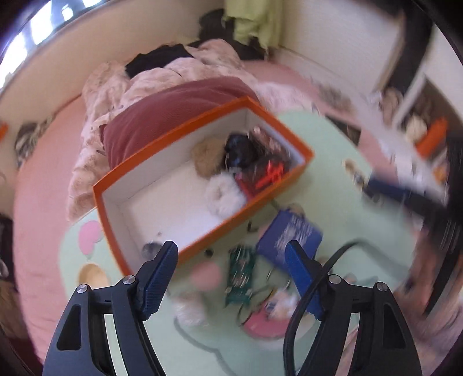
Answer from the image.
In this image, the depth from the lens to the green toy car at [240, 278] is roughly 19.4 centimeters.
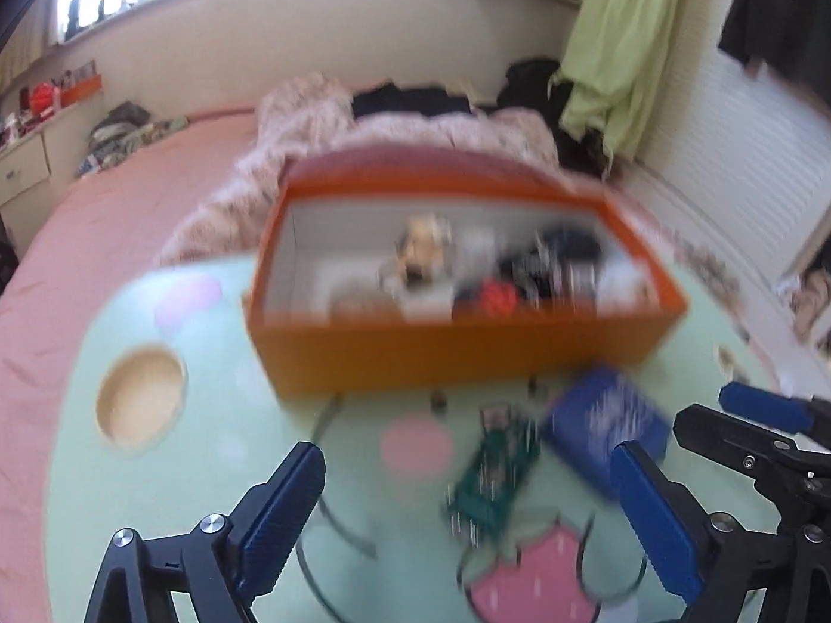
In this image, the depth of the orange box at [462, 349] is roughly 16.9 centimeters.
